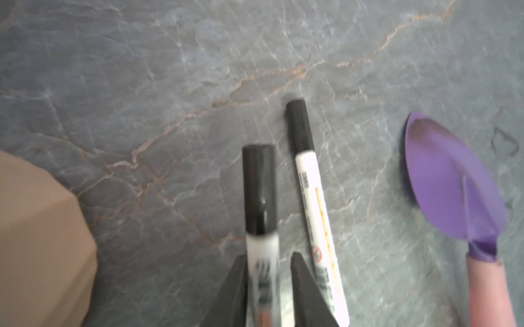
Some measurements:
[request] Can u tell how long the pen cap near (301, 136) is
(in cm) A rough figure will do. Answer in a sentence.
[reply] In the real world, the longest dimension of the pen cap near (301, 136) is about 3 centimetres.
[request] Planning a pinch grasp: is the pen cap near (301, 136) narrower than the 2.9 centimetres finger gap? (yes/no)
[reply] Yes.
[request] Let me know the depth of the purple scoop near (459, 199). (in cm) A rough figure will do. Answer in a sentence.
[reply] The estimated depth of the purple scoop near (459, 199) from the camera is 13 centimetres.
